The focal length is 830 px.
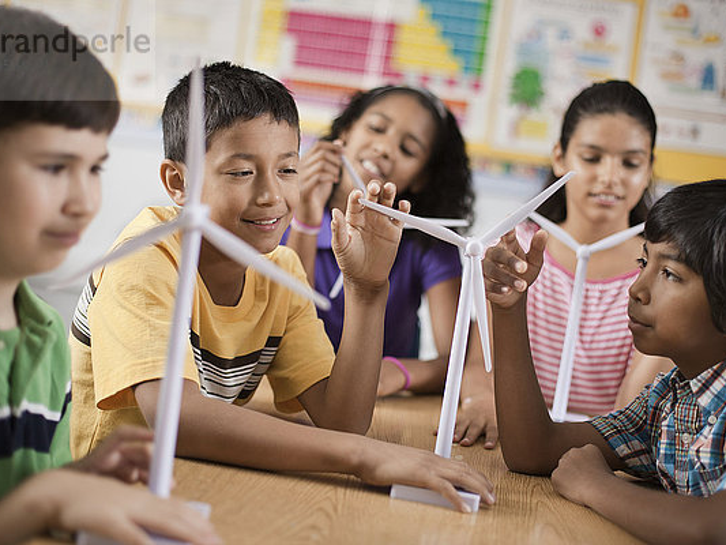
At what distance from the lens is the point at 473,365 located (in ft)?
6.50

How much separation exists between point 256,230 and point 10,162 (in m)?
0.62

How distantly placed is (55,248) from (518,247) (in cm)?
79

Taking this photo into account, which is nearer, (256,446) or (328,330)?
(256,446)

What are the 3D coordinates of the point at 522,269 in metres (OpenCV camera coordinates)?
(0.27, -0.01, 1.37)

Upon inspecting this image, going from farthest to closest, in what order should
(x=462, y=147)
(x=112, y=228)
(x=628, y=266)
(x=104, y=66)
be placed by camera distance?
(x=112, y=228) → (x=462, y=147) → (x=628, y=266) → (x=104, y=66)

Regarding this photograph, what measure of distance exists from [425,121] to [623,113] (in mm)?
567

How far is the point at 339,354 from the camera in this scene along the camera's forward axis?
1512 mm

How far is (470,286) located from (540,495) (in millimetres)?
347

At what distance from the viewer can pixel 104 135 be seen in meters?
0.95

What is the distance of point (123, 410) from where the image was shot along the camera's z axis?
4.33 ft

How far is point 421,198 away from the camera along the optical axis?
8.30 feet

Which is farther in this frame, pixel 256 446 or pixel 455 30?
pixel 455 30

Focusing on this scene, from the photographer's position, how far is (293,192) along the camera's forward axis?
1.50 metres

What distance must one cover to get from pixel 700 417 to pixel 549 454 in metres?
0.25

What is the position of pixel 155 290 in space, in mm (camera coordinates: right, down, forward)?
(-312, 28, 1243)

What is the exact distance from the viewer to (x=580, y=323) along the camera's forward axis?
215 cm

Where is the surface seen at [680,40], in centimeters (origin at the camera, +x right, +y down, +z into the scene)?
(149, -109, 387)

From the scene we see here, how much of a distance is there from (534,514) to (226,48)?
317cm

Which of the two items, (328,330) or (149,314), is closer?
(149,314)

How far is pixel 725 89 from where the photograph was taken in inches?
154

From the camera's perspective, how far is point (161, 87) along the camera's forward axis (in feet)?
13.1

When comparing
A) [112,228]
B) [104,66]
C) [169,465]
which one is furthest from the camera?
[112,228]
